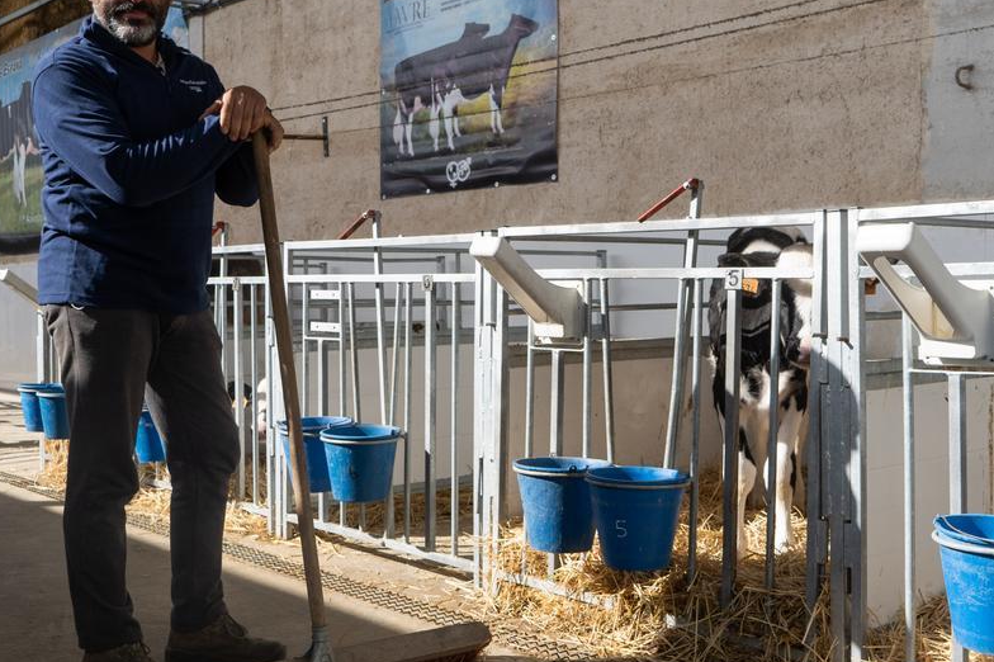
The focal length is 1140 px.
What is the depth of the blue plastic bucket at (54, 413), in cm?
577.7
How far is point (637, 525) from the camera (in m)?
3.057
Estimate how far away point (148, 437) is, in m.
5.285
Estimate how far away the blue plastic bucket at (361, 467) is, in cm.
397.7
